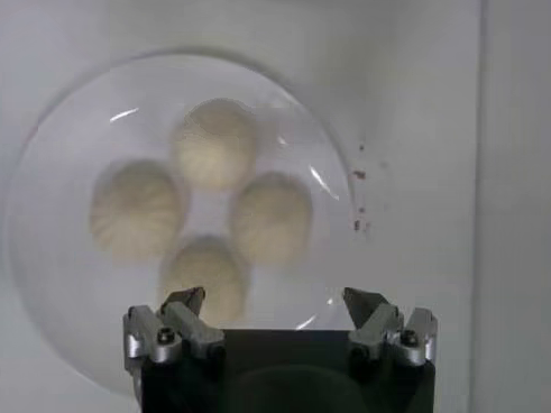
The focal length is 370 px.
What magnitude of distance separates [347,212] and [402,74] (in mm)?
159

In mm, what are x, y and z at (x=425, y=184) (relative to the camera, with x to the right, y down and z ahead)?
(158, -23, 396)

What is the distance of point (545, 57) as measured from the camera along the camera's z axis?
0.38 m

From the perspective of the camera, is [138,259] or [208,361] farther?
[138,259]

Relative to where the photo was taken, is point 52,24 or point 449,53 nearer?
point 52,24

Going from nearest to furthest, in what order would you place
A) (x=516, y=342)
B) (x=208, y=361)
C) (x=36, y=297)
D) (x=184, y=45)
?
(x=208, y=361), (x=36, y=297), (x=184, y=45), (x=516, y=342)

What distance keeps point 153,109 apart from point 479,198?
0.35 m

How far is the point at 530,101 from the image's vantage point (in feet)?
1.28

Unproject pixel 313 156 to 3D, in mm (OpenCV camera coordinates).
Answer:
(37, -49, 363)

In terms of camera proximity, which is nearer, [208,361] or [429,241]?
[208,361]

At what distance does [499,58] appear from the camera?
421mm

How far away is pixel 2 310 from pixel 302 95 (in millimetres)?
335

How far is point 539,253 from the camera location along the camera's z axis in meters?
0.37

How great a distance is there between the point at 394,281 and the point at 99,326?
0.945 feet

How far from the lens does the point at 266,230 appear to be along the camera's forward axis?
35.3 cm

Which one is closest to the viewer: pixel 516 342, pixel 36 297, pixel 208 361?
pixel 208 361

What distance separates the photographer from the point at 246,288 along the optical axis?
0.34 metres

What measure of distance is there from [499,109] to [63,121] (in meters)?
0.45

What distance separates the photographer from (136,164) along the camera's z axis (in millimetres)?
325

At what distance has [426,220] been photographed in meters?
0.40

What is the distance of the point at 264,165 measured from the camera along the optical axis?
0.35 m

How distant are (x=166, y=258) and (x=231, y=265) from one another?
0.197ft

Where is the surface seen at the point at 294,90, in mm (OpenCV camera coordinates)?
(18, -115, 366)
